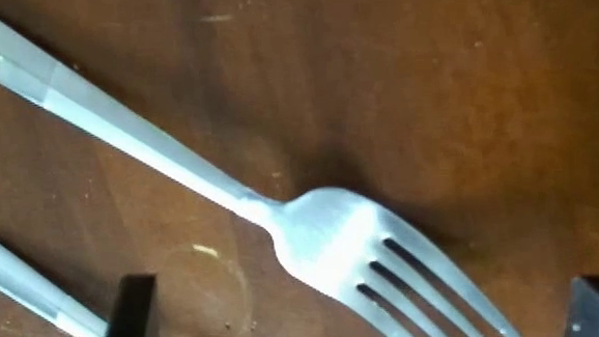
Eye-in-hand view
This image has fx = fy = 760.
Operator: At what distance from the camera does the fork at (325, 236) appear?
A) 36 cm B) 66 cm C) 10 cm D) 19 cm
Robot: D
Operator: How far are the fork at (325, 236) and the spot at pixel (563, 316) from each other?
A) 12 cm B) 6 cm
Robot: B
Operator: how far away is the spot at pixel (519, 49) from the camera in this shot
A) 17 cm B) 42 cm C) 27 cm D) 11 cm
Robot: A
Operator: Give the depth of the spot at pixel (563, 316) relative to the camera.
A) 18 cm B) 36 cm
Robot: A
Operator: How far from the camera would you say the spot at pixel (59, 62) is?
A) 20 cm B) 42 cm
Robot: A
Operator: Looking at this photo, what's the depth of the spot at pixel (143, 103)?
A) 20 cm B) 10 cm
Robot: A
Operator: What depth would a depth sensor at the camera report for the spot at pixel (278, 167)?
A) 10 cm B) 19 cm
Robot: B
